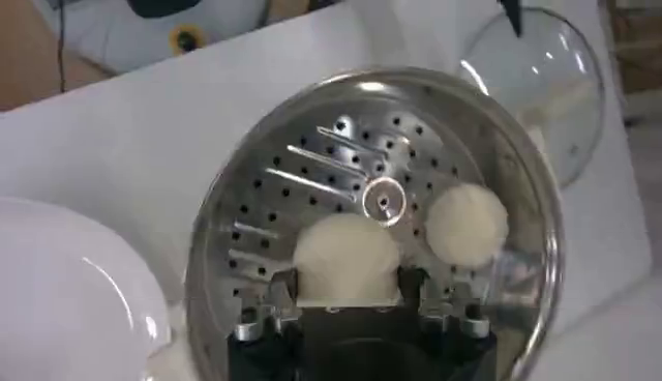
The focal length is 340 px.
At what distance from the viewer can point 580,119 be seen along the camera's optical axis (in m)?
0.561

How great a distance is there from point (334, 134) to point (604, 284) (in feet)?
2.000

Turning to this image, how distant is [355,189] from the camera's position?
301 mm

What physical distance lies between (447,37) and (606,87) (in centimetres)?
32.6

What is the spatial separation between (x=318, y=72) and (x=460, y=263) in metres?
0.290

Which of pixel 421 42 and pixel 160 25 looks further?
pixel 160 25

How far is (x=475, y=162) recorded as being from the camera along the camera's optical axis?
322 mm

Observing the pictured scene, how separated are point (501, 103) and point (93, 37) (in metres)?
0.893

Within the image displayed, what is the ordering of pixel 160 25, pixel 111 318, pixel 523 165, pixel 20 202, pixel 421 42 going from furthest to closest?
pixel 160 25 > pixel 421 42 > pixel 111 318 > pixel 20 202 > pixel 523 165

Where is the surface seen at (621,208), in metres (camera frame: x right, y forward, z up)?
(0.516, 0.597, -0.024)

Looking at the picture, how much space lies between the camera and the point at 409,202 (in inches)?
12.46

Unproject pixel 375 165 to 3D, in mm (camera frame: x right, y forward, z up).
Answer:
(38, 306, 27)

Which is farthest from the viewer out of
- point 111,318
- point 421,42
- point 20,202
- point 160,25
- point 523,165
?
point 160,25

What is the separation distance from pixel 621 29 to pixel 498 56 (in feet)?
4.132

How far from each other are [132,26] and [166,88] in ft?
1.883

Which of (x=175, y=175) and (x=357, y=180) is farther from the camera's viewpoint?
(x=175, y=175)

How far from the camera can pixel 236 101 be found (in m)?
0.410

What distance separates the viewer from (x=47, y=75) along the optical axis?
0.954m

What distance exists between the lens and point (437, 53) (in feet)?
1.589

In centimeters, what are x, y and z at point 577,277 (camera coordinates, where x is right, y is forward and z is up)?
(42.3, 57.8, -14.3)

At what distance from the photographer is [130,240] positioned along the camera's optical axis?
1.269ft

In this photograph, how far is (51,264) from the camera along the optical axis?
360 mm

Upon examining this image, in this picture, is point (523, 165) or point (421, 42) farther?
point (421, 42)
